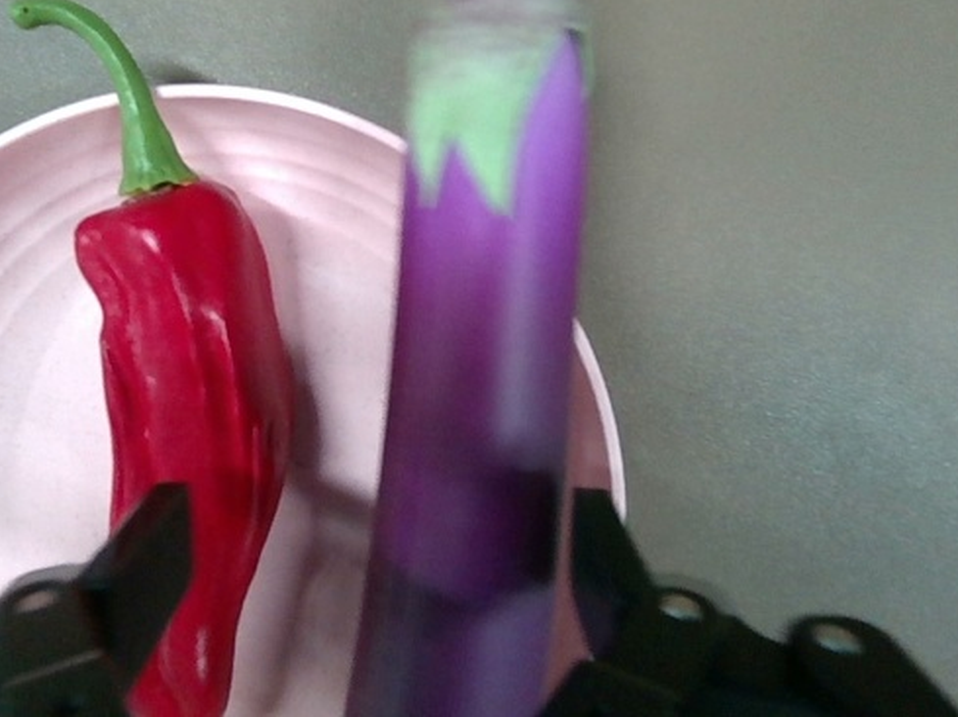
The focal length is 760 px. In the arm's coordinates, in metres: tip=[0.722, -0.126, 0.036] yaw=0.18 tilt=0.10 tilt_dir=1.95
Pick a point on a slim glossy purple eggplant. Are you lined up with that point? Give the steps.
Slim glossy purple eggplant: pixel (459, 578)
Where the gripper would land: (381, 542)
Error right in the picture ≈ 0.016 m
Error up in the picture ≈ 0.002 m
Picture right, in the arm's axes = (cos(yaw), sin(yaw)) = (cos(0.18), sin(0.18)) = (0.984, 0.179)
Picture up, in the arm's axes = (-sin(yaw), cos(yaw)) = (-0.179, 0.984)
Move = error right * picture right + error up * picture up = 0.016 * (0.984, 0.179) + 0.002 * (-0.179, 0.984) = (0.015, 0.005) m
New position = tip + move = (0.722, -0.126) + (0.015, 0.005) = (0.737, -0.121) m
Length of the move = sqrt(0.015^2 + 0.005^2) = 0.016 m
Lined up (within 0.02 m)? 0.016 < 0.02, so yes
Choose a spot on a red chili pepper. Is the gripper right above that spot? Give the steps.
Red chili pepper: pixel (173, 261)
Where the gripper would land: (381, 542)
Error right in the picture ≈ -0.043 m
Error up in the picture ≈ 0.062 m
Picture right, in the arm's axes = (cos(yaw), sin(yaw)) = (cos(0.18), sin(0.18)) = (0.984, 0.179)
Picture up, in the arm's axes = (-sin(yaw), cos(yaw)) = (-0.179, 0.984)
Move = error right * picture right + error up * picture up = -0.043 * (0.984, 0.179) + 0.062 * (-0.179, 0.984) = (-0.053, 0.053) m
New position = tip + move = (0.722, -0.126) + (-0.053, 0.053) = (0.669, -0.073) m
Length of the move = sqrt((-0.053)^2 + 0.053^2) = 0.075 m
Lined up (within 0.02 m)? 0.075 >= 0.02, so no
